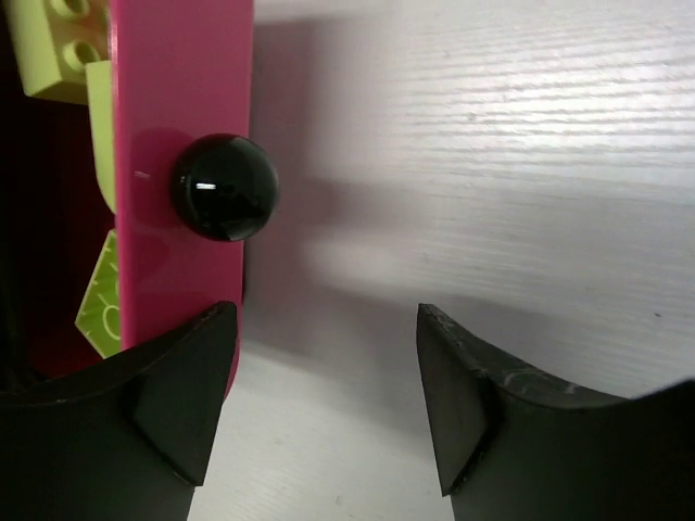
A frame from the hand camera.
What depth does the camera see the black knob at x=225, y=186 at? Answer in meters. 0.127 m
the camera and the spot at x=555, y=165 more than 0.32 m apart? No
How far away does the spot at x=350, y=315 sit from the point where this was shot? Answer in meters. 0.217 m
What's the distance from my viewpoint to the spot at x=666, y=191? Answer in meters. 0.147 m
how far apart the spot at x=350, y=315 and the black knob at x=225, y=186
Answer in meters. 0.110 m
In three-dimensional space, how far apart are the spot at x=666, y=191 and the spot at x=555, y=165? Answer in meters. 0.037 m
Does the spot at x=474, y=51 appear closer to the camera than the spot at x=517, y=493 in this picture? No
